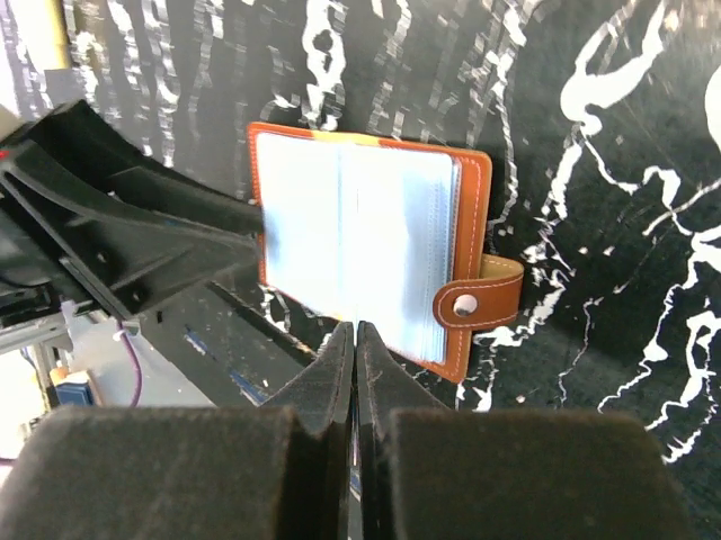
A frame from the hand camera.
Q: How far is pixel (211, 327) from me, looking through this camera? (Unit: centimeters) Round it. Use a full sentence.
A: The camera sees pixel (211, 327) at a depth of 38 centimeters.
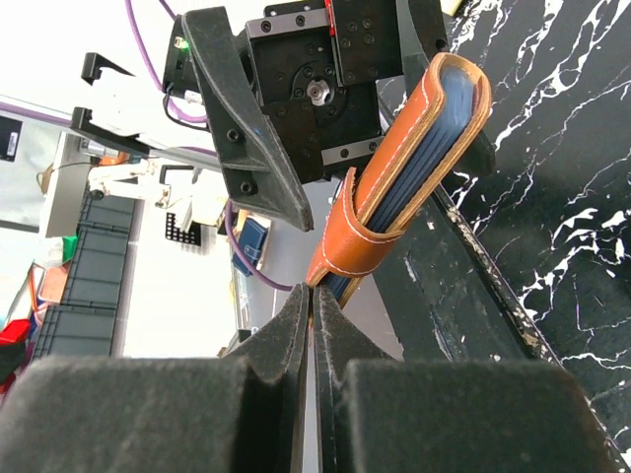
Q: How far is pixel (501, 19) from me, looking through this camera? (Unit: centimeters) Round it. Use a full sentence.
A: The camera sees pixel (501, 19) at a depth of 37 centimeters.
